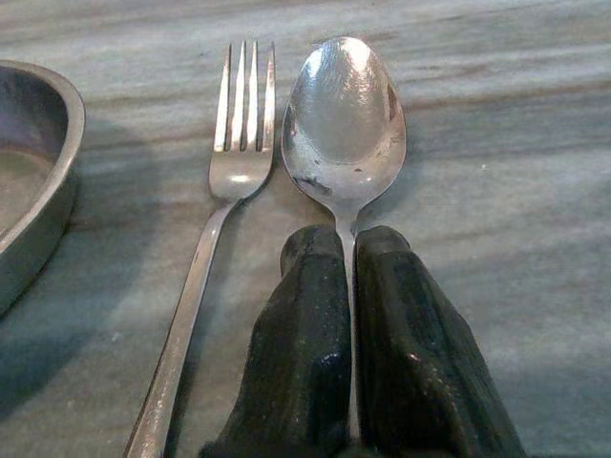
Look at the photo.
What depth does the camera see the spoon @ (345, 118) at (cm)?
Roughly 13 cm.
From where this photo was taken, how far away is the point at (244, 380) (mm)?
Roughly 64 mm.
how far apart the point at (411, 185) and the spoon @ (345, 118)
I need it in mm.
Roughly 32 mm.
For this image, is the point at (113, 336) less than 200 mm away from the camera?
Yes.
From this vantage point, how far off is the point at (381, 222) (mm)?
Roughly 115 mm.
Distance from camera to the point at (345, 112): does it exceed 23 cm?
No.
